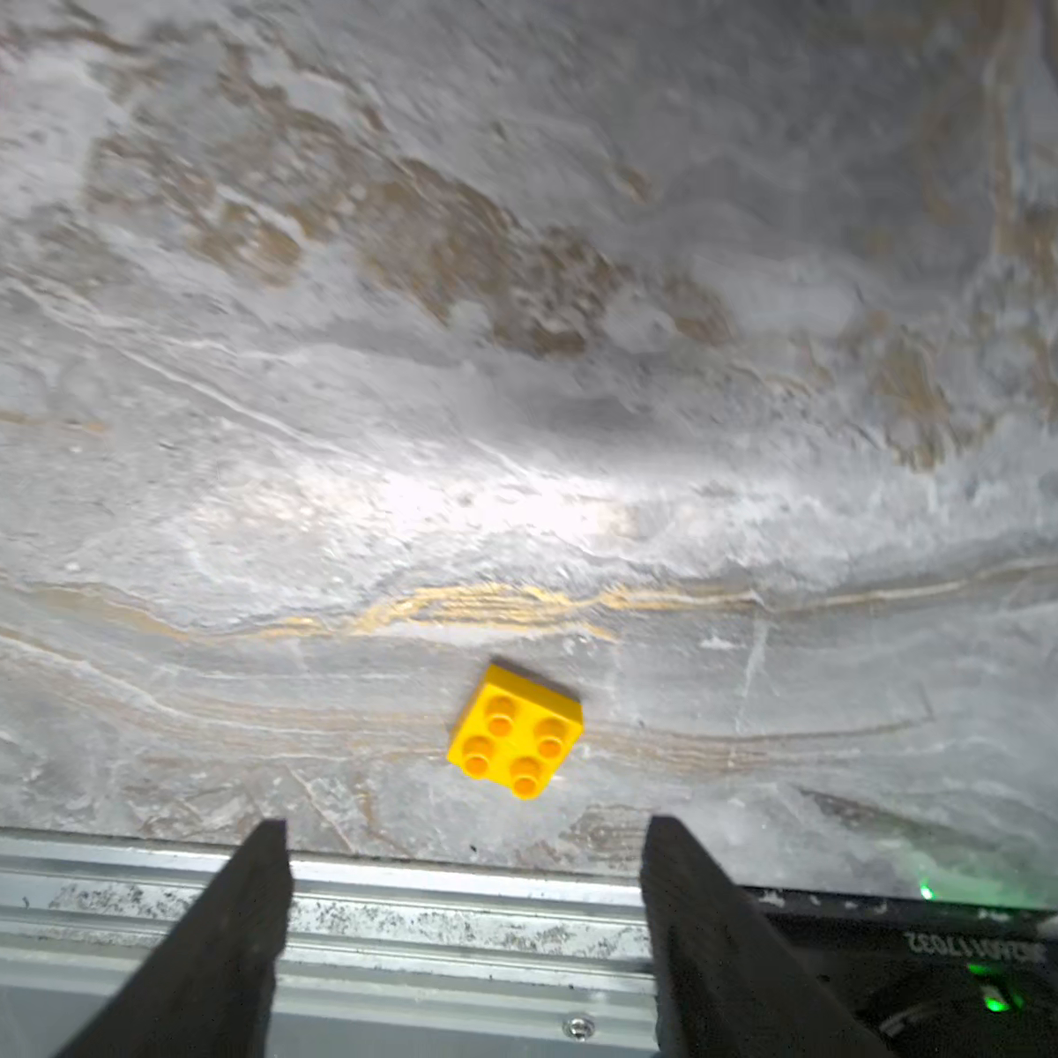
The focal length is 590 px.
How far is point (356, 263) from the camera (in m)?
0.14
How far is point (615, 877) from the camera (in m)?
0.21
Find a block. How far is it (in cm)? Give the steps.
Location: (518, 729)
Edges: (465, 713), (565, 758)
Size in the image = √((565 − 465)² + (758 − 713)²) = 110 px
Actual size ≈ 3.2 cm
Distance = focal length × actual size / size in the image = 590 × 3.2 / 110 = 17.2 cm
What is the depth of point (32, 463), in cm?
16.5
